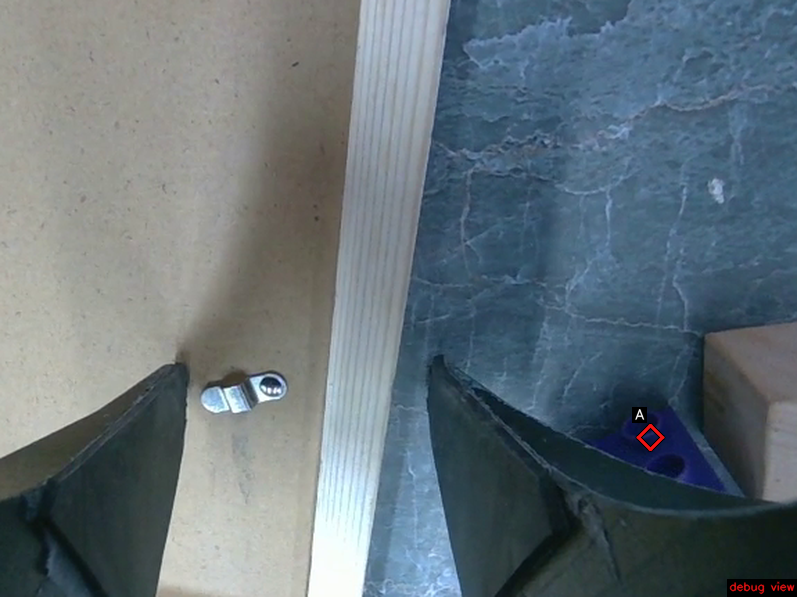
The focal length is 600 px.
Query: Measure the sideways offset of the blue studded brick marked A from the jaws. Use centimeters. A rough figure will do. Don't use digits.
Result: Right: eight centimetres
